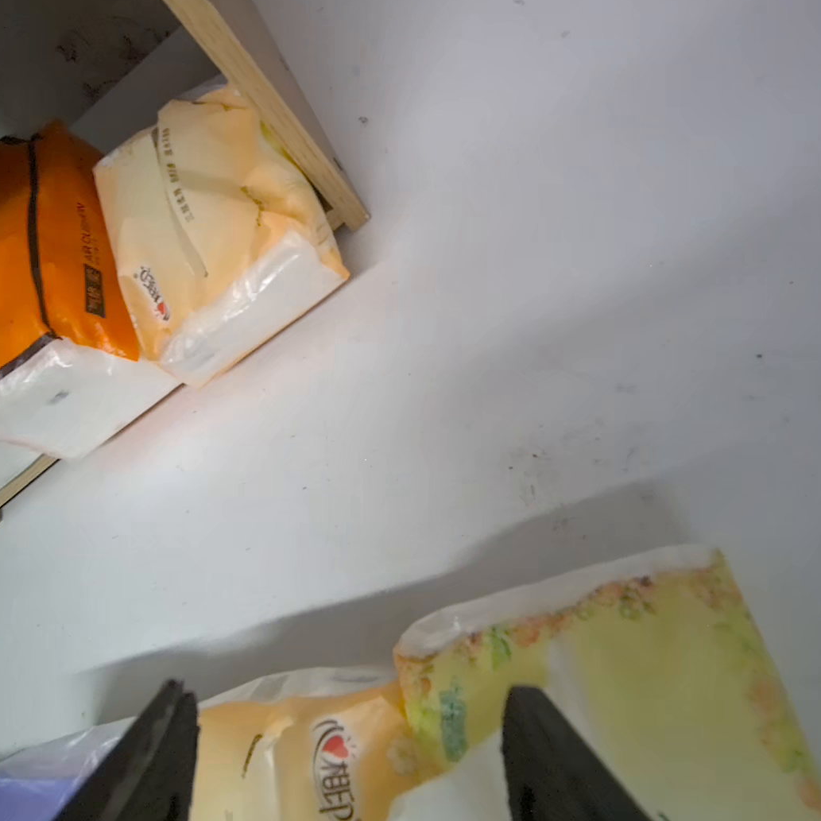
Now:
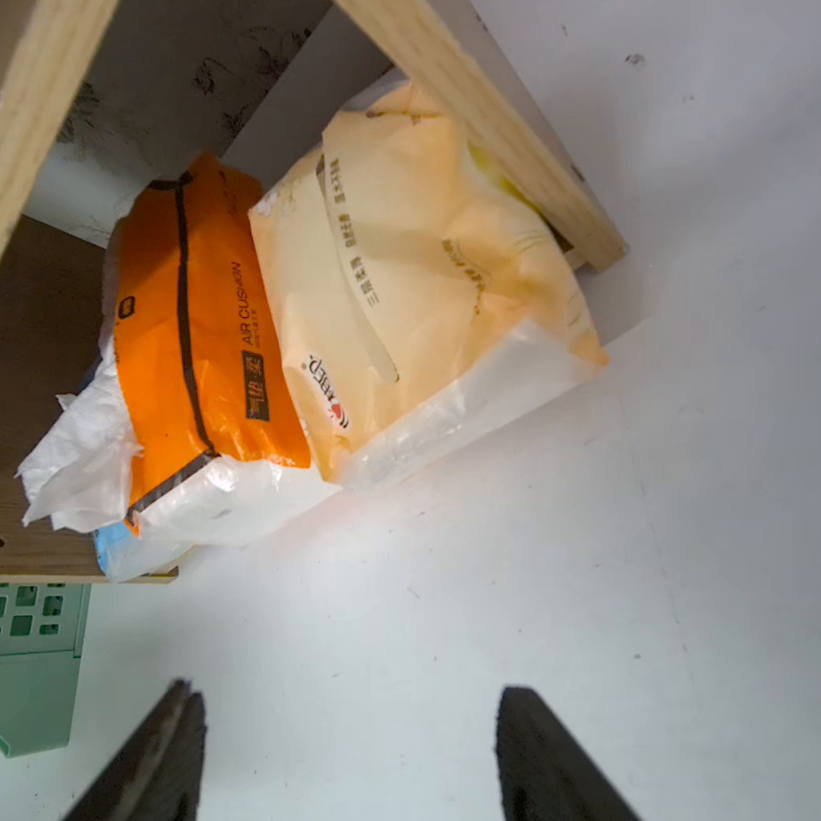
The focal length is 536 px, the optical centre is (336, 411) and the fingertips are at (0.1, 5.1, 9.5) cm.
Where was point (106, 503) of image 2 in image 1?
out of view
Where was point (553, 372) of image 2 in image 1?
[313, 275]
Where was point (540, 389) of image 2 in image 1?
[307, 289]
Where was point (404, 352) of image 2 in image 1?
[210, 254]
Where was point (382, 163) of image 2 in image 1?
[201, 133]
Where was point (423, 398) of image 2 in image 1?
[223, 285]
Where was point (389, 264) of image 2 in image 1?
[202, 193]
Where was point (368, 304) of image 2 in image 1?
[186, 220]
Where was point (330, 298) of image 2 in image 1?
[157, 218]
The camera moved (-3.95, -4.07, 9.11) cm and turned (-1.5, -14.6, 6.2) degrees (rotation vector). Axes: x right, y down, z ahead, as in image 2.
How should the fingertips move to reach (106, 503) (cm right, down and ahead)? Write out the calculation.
Same point in image 1: out of view, so can't triangulate
Depth by eye ~ 18.9 cm
Right of the camera ~ -8.2 cm
Down from the camera ~ 3.0 cm
From the fingertips = (right, down, depth) - fingertips = (-8.2, 3.0, 18.9) - (0.1, 5.1, 9.5) = (-8.3, -2.1, 9.4) cm
Between the fingers? no
